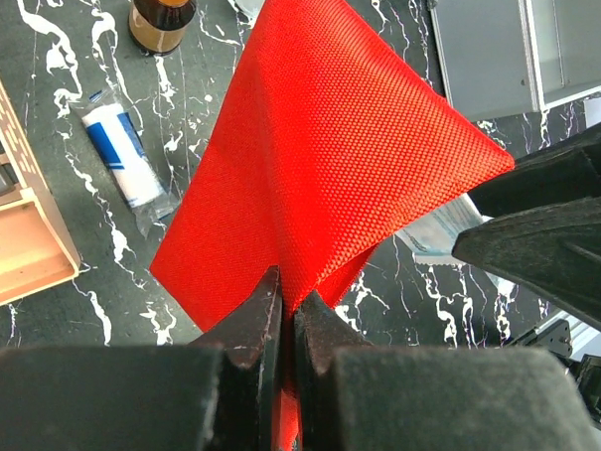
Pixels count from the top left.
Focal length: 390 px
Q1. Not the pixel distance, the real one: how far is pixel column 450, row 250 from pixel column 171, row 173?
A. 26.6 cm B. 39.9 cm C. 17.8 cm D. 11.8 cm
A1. A

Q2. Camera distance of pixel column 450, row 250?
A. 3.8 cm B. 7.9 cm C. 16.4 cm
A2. C

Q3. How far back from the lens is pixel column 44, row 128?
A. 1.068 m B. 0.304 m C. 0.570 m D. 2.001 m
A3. B

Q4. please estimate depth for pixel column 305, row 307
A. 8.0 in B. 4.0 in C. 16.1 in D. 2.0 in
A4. B

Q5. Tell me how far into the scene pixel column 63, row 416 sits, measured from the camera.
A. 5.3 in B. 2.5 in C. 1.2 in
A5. C

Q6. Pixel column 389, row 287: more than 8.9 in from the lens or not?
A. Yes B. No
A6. A

